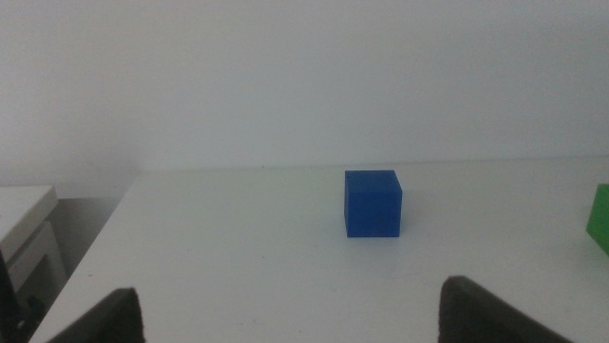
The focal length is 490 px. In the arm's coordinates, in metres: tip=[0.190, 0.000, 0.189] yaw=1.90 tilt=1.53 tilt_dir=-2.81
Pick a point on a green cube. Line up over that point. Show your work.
Green cube: pixel (607, 219)
Spot straight below the gripper: below the picture
Error right in the picture ≈ 0.281 m
Error up in the picture ≈ 0.283 m
Picture right, in the arm's axes = (cos(yaw), sin(yaw)) = (cos(1.90), sin(1.90)) = (-0.323, 0.946)
Picture up, in the arm's axes = (-sin(yaw), cos(yaw)) = (-0.946, -0.323)
Move = error right × picture right + error up × picture up = 0.281 × (-0.323, 0.946) + 0.283 × (-0.946, -0.323) = (-0.358, 0.174) m
New position = tip + move = (0.190, 0.000) + (-0.358, 0.174) = (-0.168, 0.174) m
Distance to move = √((-0.358)² + 0.174²) = 0.398 m
Lined up before moving (within 0.02 m)? 0.398 ≥ 0.02, so no
